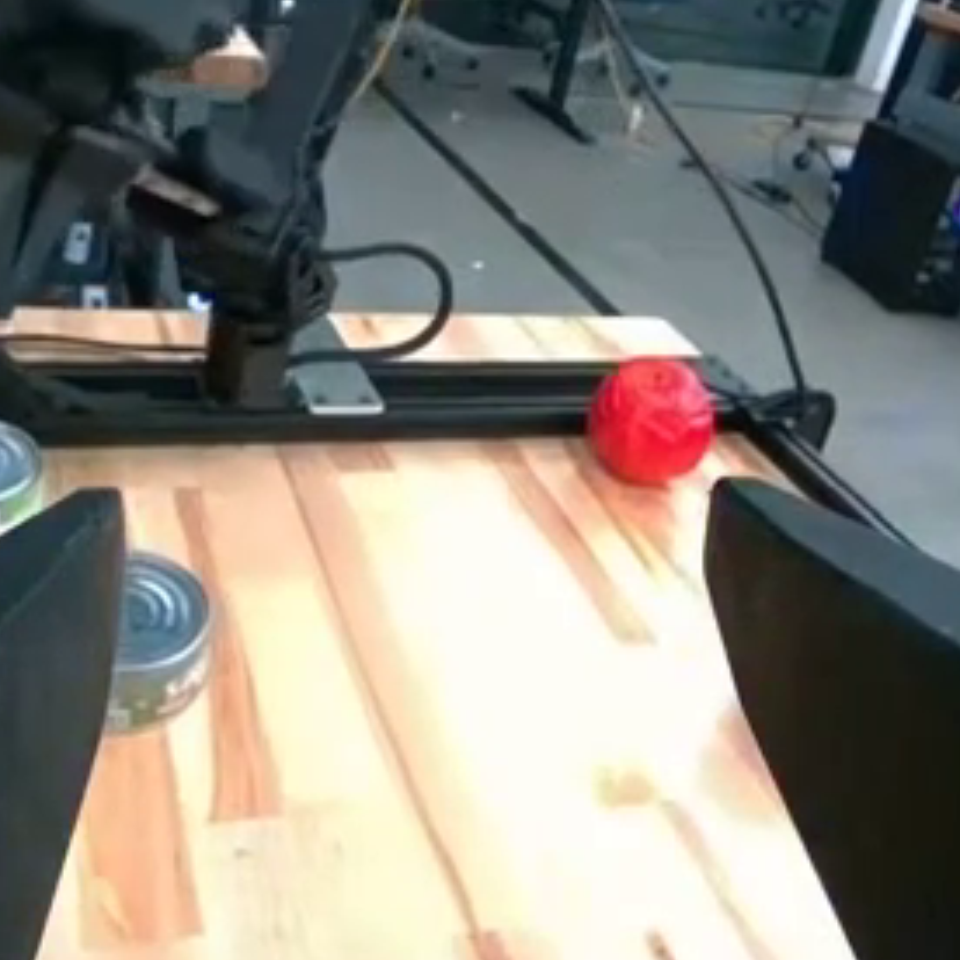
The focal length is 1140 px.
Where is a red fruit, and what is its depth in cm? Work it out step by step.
Location: (645, 419)
Edge pixels: (652, 356), (652, 488)
Size in the image = 488 − 356 = 132 px
Real size ≈ 8.5 cm
Depth = focal length × real size / size in the image = 1140 × 8.5 / 132 = 73.4 cm
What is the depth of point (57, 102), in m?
0.41
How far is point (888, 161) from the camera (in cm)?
348.1
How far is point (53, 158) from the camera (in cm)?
41.1
